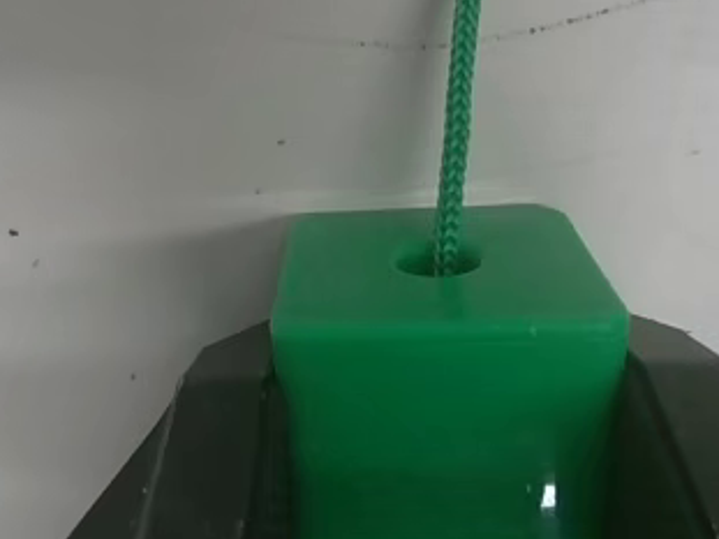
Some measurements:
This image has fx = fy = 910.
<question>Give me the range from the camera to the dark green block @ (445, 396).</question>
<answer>Its depth is about 7.5 centimetres.</answer>
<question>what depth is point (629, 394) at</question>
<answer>It's 7.4 centimetres away.</answer>
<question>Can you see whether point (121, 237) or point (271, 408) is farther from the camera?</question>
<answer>Point (121, 237) is more distant.</answer>
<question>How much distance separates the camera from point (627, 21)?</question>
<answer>I'd say 8.9 centimetres.</answer>
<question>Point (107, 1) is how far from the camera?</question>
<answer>I'd estimate 9.0 centimetres.</answer>
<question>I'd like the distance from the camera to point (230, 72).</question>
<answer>Approximately 9.3 centimetres.</answer>
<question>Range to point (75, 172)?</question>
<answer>Its depth is about 9.8 centimetres.</answer>
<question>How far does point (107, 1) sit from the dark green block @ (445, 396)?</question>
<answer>The distance is about 5.1 centimetres.</answer>
